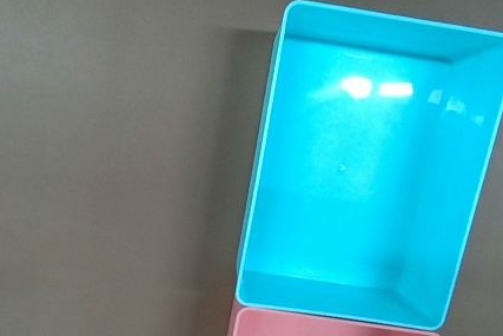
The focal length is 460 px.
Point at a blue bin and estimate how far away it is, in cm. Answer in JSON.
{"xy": [385, 104], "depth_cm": 56.2}
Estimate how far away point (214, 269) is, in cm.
60.3
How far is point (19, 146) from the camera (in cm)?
56.9
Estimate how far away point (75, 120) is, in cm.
56.3
